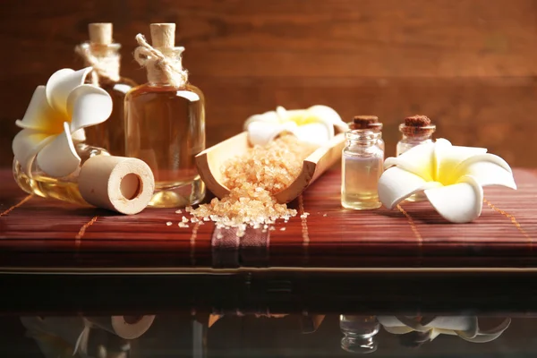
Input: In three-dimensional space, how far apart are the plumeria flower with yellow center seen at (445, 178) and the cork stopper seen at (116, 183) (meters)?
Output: Approximately 0.194 m.
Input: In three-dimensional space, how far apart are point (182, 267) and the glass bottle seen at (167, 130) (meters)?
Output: Approximately 0.111 m.
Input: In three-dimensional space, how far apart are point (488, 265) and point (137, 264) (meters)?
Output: Approximately 0.190 m.
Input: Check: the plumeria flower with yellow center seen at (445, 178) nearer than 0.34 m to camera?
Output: Nope.
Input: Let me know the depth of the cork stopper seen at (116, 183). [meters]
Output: It's 0.655 m away.
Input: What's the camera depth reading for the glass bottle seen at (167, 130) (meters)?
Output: I'd say 0.691 m.
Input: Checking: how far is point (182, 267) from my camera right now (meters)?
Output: Estimated at 0.612 m.
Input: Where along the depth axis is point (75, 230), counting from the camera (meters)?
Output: Its depth is about 0.630 m.
